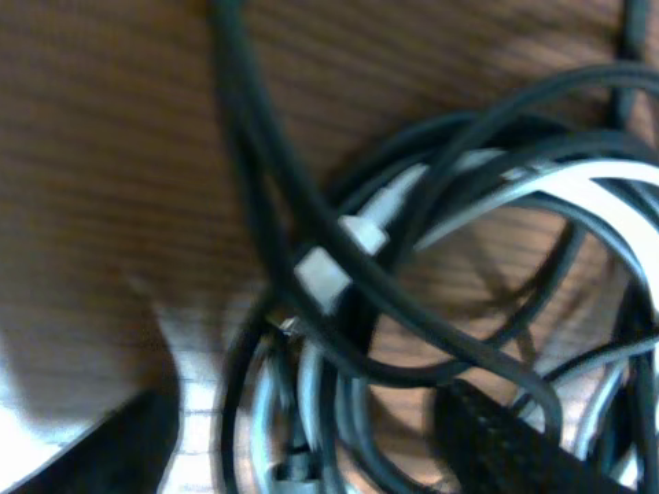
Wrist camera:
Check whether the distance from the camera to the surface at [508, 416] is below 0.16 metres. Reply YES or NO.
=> YES
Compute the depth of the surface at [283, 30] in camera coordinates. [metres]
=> 0.079
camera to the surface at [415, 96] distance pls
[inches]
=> 3.6
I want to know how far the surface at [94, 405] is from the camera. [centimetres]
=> 8.9
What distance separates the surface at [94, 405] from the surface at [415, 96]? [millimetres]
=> 92
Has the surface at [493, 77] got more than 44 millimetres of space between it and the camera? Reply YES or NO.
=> YES
